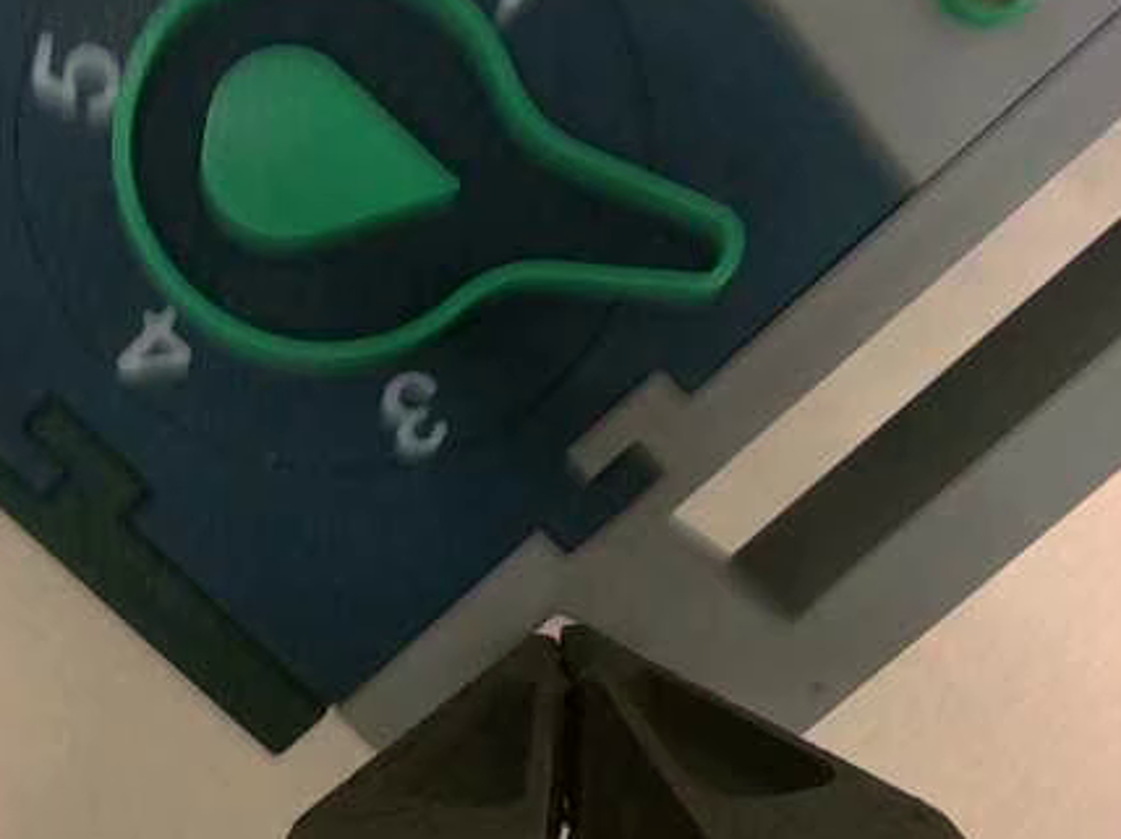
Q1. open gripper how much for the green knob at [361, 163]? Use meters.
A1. Around 0.024 m, I'd say.

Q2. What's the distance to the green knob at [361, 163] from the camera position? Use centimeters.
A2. 13.1 cm from the camera.

